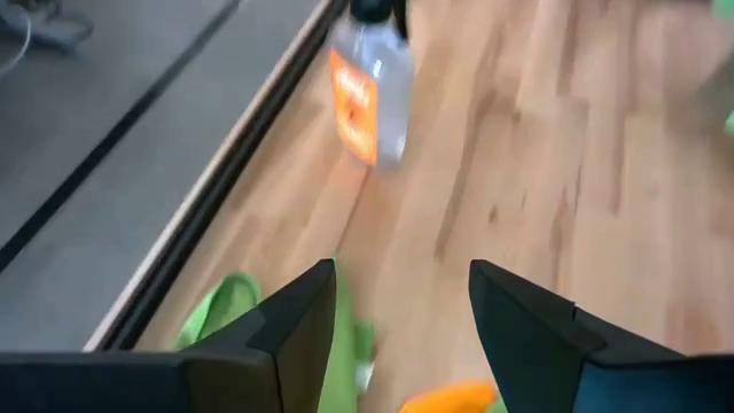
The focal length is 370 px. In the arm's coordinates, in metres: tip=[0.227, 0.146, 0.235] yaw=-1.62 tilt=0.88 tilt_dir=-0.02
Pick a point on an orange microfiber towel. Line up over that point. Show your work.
Orange microfiber towel: at (470, 394)
Where the gripper would land: (394, 376)
Error right in the image ≈ 0.063 m
Error up in the image ≈ -0.014 m
Image right, in the arm's axes = (cos(yaw), sin(yaw)) = (cos(-1.62), sin(-1.62)) = (-0.049, -0.999)
Image up, in the arm's axes = (-sin(yaw), cos(yaw)) = (0.999, -0.049)
Move = error right × image right + error up × image up = 0.063 × (-0.049, -0.999) + (-0.014) × (0.999, -0.049) = (-0.017, -0.062) m
New position = tip + move = (0.227, 0.146) + (-0.017, -0.062) = (0.210, 0.084) m
Distance to move = √((-0.017)² + (-0.062)²) = 0.064 m
Lined up to begin with (within 0.02 m)? 0.064 ≥ 0.02, so no
